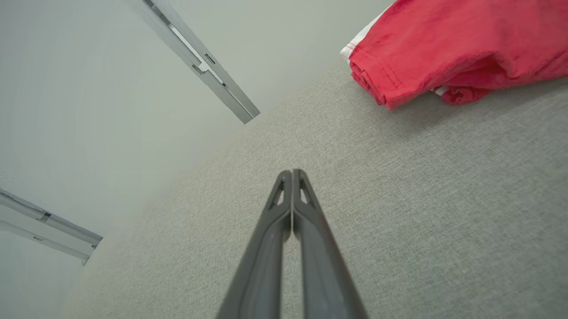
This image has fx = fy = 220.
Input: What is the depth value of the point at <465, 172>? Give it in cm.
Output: 15.6 centimeters
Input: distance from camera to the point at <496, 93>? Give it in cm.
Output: 17.6 centimeters
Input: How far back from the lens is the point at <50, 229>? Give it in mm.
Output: 960 millimeters
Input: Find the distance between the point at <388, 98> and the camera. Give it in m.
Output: 0.171 meters
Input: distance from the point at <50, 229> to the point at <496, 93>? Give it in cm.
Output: 152.3 centimeters
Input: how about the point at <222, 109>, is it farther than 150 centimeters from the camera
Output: Nope
